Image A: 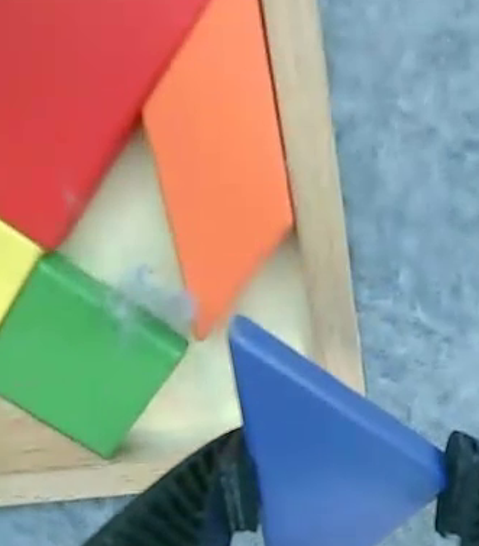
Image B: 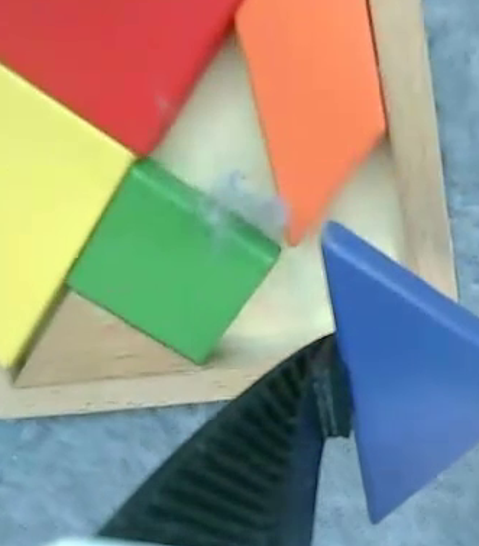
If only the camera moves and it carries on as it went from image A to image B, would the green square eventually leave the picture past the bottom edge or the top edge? The top edge.
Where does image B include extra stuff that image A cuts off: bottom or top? Bottom.
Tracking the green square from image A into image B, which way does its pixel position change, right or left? Right.
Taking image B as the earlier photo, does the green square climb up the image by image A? No.
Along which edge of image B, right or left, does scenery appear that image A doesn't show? Left.
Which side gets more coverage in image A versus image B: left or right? Right.
